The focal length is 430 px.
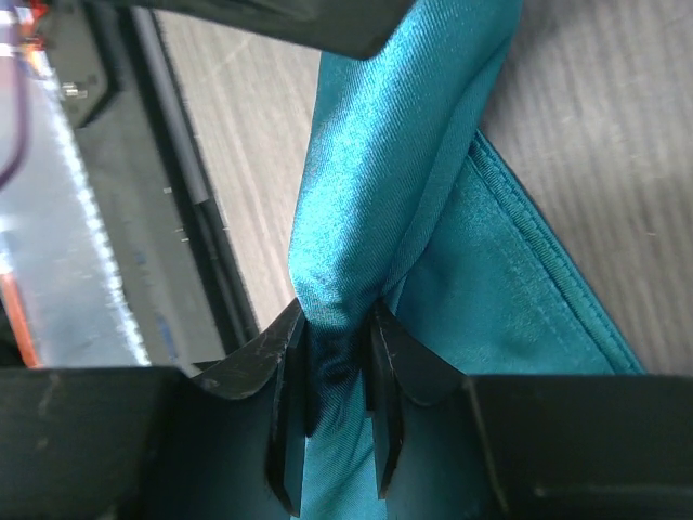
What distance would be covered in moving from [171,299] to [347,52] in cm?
23.2

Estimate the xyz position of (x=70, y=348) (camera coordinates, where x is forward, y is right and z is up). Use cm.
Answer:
(44.3, -29.2, -9.4)

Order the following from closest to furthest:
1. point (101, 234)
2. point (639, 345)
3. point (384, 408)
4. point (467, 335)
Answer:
point (384, 408), point (639, 345), point (467, 335), point (101, 234)

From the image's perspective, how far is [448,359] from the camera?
0.134 m

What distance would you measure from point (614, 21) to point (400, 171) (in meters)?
0.054

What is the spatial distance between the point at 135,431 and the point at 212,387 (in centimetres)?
4.1

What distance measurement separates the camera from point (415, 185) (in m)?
0.107

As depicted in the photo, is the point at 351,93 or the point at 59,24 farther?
the point at 59,24

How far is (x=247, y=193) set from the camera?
0.187 metres

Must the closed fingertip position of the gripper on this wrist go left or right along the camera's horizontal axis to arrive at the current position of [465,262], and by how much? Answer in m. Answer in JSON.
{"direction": "right", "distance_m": 0.037}

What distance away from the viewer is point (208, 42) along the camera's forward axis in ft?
0.584

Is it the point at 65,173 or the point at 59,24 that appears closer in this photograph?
the point at 59,24

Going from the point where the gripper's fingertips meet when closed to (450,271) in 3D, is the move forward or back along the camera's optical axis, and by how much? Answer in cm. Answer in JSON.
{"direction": "back", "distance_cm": 2.3}

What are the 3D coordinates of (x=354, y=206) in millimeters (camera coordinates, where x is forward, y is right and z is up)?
(106, 2, 13)

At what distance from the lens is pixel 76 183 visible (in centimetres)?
31.4

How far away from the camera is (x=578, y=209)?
4.03 inches

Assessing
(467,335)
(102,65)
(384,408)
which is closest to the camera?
(384,408)

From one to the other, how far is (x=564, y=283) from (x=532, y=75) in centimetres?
5.2

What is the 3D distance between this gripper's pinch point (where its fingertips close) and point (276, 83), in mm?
88

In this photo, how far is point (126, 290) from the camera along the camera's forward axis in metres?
0.301

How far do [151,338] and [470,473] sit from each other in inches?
11.66

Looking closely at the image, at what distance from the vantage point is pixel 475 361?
12.8 cm

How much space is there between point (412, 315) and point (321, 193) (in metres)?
0.053

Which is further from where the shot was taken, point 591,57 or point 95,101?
point 95,101

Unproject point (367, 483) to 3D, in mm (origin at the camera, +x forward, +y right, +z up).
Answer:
(152, 7, -81)

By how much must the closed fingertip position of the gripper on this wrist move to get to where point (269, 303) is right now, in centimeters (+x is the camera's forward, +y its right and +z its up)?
(4.7, -3.4, -0.3)

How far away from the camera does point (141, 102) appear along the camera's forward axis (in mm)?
227
